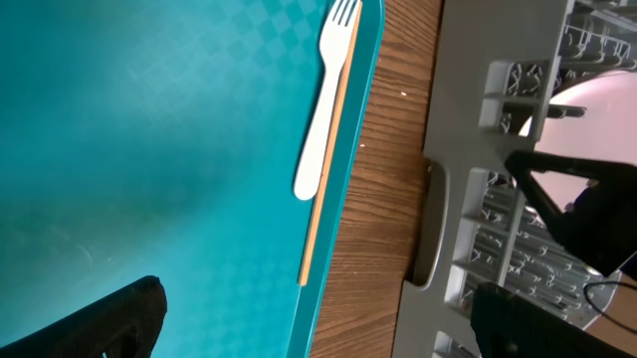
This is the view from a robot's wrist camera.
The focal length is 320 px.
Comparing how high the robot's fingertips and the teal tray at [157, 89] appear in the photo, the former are lower.
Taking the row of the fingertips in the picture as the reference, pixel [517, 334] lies below it.
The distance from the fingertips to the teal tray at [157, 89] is 16.0 cm.
